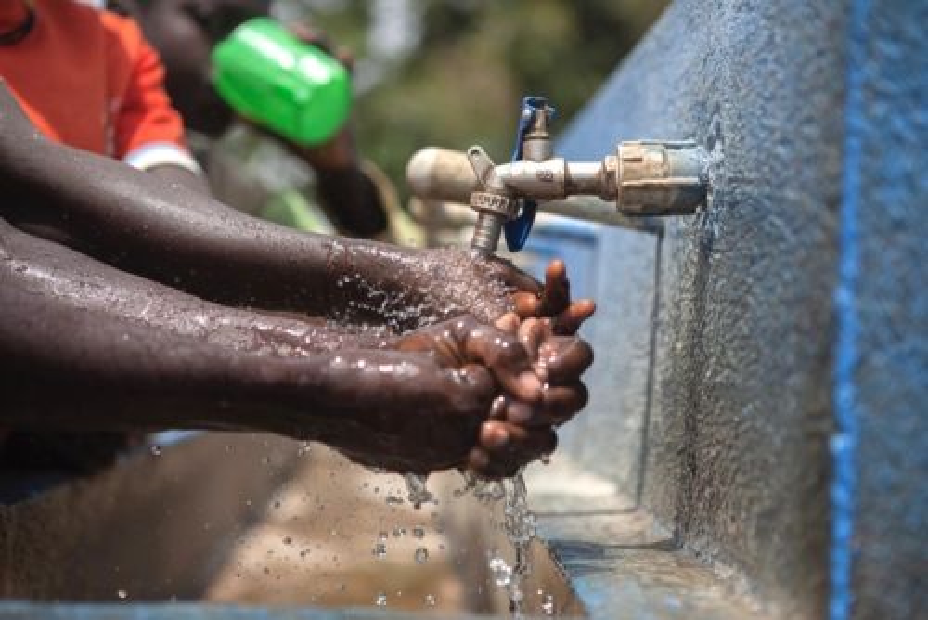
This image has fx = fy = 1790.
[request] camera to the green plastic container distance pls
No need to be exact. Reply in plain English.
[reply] The z-distance from the camera to the green plastic container is 1528 mm.
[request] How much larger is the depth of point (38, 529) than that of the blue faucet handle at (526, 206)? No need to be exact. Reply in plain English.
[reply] With the blue faucet handle at (526, 206) set to zero depth, point (38, 529) sits at 147 mm.
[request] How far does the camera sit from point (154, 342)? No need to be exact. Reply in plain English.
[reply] Relative to the camera, point (154, 342) sits at a depth of 812 mm.
